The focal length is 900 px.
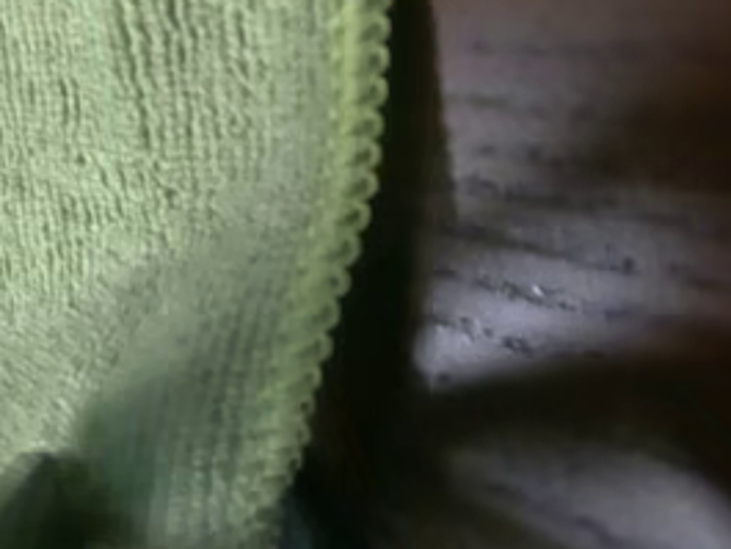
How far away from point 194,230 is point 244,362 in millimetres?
14

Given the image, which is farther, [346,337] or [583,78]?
[346,337]

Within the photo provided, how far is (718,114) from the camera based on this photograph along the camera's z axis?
0.224 ft

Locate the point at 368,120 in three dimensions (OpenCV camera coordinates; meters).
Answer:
(0.000, -0.013, 0.077)

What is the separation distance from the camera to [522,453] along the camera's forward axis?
8.7cm

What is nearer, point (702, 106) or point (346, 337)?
point (702, 106)

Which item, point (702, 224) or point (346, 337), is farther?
point (346, 337)

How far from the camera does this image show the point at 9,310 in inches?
4.20

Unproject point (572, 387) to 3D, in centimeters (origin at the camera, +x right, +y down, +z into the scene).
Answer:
(1.7, 0.9, 8.2)

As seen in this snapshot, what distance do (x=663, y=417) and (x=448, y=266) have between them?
20mm

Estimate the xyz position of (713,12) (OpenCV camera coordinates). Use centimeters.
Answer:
(2.3, -1.8, 6.6)

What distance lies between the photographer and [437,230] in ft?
0.271

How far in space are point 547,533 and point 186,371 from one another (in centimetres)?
3.6

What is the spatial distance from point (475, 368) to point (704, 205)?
0.97 inches

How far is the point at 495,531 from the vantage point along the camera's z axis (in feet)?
0.299

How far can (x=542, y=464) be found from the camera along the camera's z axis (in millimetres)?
86

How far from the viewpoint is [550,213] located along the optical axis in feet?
0.252

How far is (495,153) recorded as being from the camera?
0.077 metres

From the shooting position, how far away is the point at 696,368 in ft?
0.249

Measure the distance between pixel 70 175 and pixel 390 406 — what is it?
42mm
